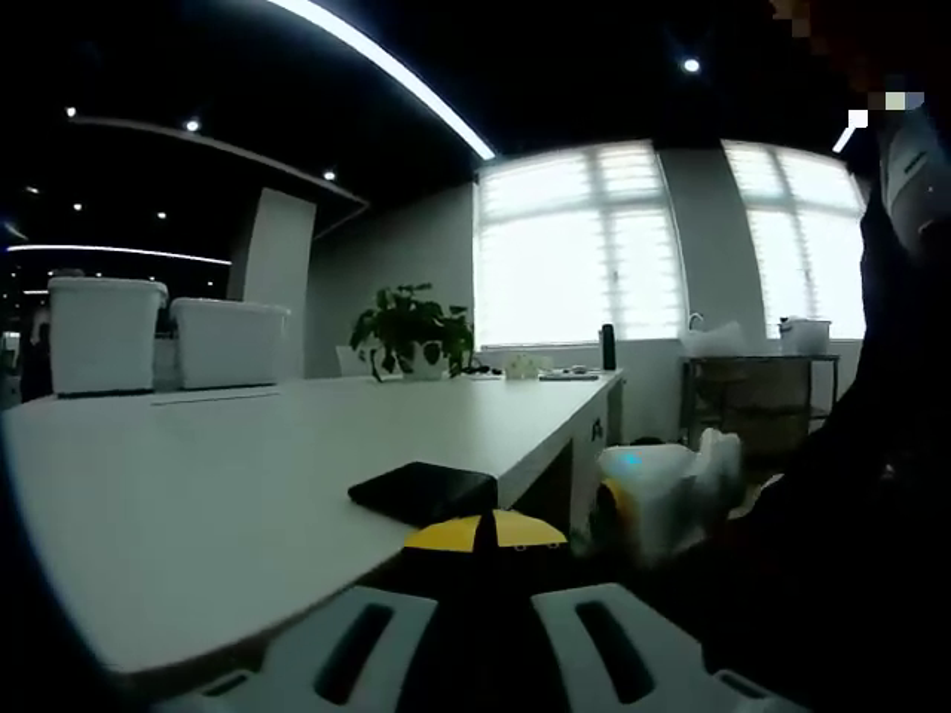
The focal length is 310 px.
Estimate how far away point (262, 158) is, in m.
1.86
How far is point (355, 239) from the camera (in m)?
3.47
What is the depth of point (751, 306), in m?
1.64
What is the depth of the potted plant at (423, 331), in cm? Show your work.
Physical span ≈ 39.3 cm
Edge pixels: (352, 333), (471, 330)
Span in pixels = √((471 − 352)² + (333 − 330)²) = 119 px
Distance from the camera = focal length × physical span ÷ span in pixels = 310 × 39.3 ÷ 119 = 102.4 cm
